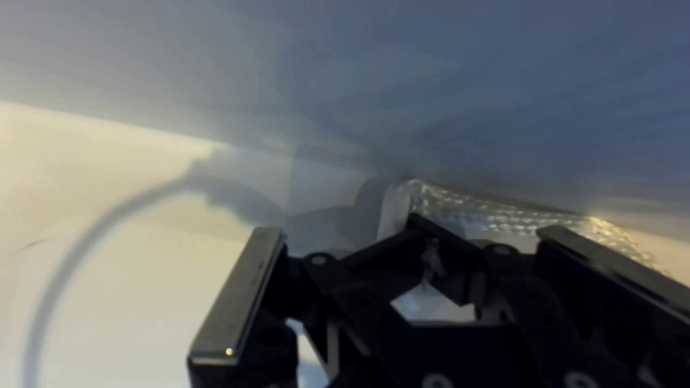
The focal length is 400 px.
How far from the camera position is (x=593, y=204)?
0.480ft

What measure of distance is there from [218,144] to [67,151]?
0.195ft

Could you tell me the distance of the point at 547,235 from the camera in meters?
0.130

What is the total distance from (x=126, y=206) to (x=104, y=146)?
26mm

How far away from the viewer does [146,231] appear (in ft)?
0.521

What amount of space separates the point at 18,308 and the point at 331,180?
0.447 feet

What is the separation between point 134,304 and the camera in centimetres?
15.9

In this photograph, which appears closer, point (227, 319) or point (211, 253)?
point (227, 319)

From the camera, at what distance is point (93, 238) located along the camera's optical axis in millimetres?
159

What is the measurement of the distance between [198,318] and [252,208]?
0.161 feet

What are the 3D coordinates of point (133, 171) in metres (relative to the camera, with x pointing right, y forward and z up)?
(-0.084, 0.158, 0.009)

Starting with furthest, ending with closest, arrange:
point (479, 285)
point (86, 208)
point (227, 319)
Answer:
point (86, 208) > point (479, 285) > point (227, 319)

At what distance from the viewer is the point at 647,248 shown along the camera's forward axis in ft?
0.551

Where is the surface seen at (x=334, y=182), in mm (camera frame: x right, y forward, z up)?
(-4, 163, 5)

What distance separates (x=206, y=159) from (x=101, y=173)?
0.042 meters

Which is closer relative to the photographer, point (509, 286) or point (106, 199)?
point (509, 286)

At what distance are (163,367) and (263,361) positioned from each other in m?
0.101

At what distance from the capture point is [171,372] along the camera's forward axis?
16.0cm

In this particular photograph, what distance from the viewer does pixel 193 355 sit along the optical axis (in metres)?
0.083

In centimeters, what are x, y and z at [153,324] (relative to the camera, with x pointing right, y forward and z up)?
(-7.6, 15.9, -5.2)

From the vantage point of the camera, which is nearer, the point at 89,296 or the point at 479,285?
the point at 479,285

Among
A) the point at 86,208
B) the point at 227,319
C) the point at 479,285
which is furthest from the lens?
the point at 86,208

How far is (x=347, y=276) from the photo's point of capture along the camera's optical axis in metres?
0.110
